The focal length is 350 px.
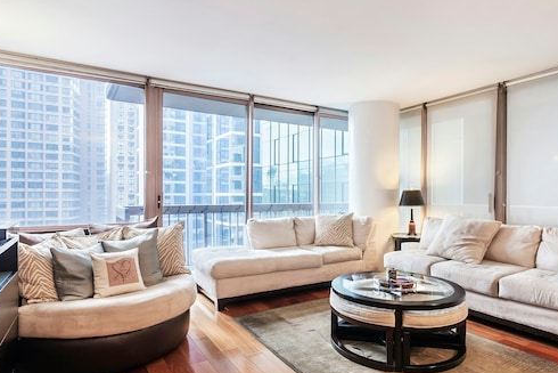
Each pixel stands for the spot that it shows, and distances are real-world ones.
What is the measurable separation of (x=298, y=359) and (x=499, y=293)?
1784 millimetres

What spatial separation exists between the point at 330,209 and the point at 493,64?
3151 mm

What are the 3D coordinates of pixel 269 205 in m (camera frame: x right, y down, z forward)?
(-0.13, 0.31, 5.42)

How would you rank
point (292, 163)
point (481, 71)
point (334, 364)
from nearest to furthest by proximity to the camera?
point (334, 364) < point (481, 71) < point (292, 163)

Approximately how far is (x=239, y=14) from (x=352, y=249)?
2906 mm

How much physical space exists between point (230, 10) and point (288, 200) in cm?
332

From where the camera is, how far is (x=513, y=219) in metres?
3.89

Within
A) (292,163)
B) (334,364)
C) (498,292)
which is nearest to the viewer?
(334,364)

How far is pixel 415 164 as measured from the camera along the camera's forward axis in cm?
517

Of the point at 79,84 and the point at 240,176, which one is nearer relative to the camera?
the point at 79,84

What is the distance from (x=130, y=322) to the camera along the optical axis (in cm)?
226

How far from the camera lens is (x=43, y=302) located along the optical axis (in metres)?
2.29

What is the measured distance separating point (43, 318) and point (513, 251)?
12.7 feet

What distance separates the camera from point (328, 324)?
9.74 feet

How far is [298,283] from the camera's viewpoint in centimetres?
387

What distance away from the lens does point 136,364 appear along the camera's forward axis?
2.29 metres

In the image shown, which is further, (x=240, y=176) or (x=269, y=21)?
(x=240, y=176)

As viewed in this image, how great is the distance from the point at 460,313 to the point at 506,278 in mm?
824

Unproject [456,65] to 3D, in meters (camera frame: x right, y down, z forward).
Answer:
(1.88, -1.27, 3.60)

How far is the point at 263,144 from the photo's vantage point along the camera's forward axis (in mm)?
5288

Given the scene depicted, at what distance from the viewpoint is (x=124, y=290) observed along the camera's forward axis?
8.26 ft

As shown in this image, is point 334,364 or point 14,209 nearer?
point 334,364

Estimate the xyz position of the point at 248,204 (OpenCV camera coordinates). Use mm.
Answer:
(-414, 269, 5039)
